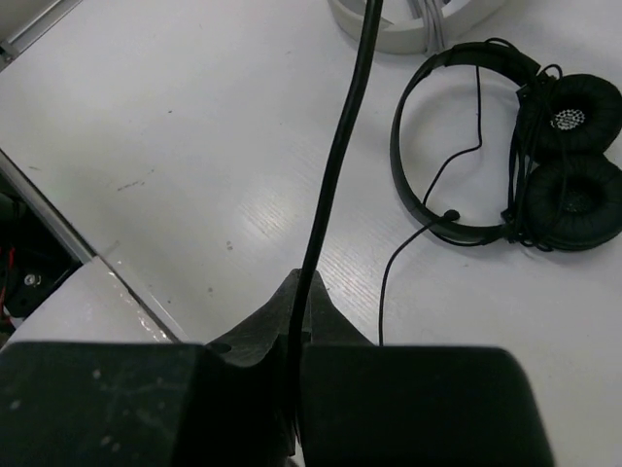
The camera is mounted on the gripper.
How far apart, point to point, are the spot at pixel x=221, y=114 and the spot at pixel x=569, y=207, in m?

about 0.313 meters

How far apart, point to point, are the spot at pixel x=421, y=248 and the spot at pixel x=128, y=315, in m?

about 0.246 meters

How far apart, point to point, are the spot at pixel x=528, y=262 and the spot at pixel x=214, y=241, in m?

about 0.255 meters

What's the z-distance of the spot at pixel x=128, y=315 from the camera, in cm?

about 31.4 centimeters

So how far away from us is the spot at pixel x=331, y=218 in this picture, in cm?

about 32.3 centimeters

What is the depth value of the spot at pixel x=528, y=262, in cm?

about 28.6 centimeters

